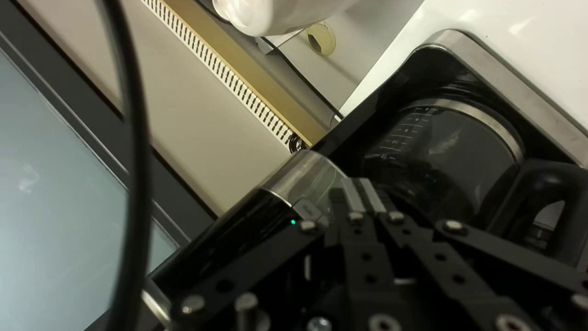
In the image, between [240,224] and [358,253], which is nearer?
[358,253]

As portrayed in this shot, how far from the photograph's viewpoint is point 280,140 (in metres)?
0.656

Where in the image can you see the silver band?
(298,177)

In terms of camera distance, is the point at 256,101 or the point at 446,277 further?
the point at 256,101

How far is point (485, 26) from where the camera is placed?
0.305m

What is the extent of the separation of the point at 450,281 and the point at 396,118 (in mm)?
248

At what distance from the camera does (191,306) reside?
0.083 meters

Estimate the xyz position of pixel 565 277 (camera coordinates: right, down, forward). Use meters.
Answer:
(0.077, 0.032, 0.097)

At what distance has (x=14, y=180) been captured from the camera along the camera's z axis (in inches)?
22.92

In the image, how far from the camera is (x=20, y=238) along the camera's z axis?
562 mm

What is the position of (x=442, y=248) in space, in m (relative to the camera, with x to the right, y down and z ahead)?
(0.045, 0.025, 0.103)

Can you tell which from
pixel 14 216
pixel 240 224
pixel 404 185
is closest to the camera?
pixel 240 224

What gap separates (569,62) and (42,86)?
2.439ft

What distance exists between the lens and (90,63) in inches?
24.20

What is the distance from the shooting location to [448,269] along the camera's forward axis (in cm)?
9.3

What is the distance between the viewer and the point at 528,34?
0.285 m

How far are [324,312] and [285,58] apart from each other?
69.4cm

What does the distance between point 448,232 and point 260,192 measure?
117 millimetres
